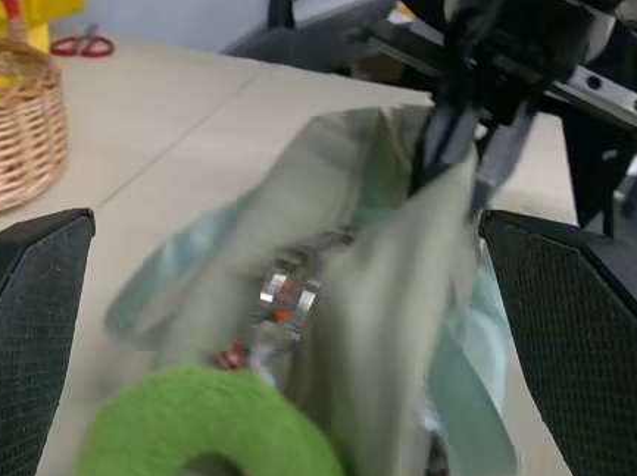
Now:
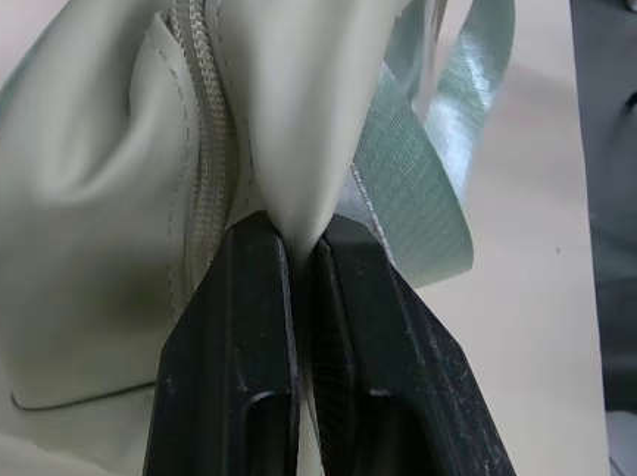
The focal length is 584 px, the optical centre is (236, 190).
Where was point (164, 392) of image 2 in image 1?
on the gripper
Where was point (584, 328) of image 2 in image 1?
out of view
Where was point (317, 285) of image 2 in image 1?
on the gripper
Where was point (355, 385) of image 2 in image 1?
on the gripper
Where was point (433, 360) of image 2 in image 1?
on the gripper
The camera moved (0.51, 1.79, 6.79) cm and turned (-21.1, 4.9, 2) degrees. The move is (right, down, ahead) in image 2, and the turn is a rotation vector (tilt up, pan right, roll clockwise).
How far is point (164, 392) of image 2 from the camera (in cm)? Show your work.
Same point in image 1: it moves with the camera, so can't triangulate
Depth by eye ≈ 6.2 cm
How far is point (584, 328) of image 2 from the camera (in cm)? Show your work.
Same point in image 1: out of view, so can't triangulate
Depth by eye ≈ 23.2 cm
